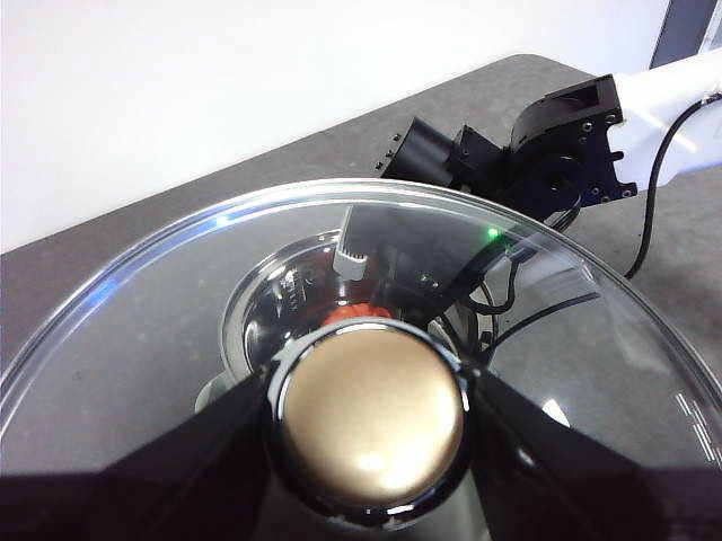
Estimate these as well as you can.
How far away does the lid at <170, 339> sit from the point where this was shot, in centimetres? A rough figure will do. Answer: 21 cm
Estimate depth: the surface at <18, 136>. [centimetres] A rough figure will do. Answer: 68 cm
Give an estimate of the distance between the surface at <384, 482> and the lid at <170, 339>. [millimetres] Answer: 138 mm
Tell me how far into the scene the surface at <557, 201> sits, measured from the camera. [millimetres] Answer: 373 mm
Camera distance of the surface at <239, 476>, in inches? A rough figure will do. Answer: 4 in
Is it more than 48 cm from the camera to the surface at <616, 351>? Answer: No
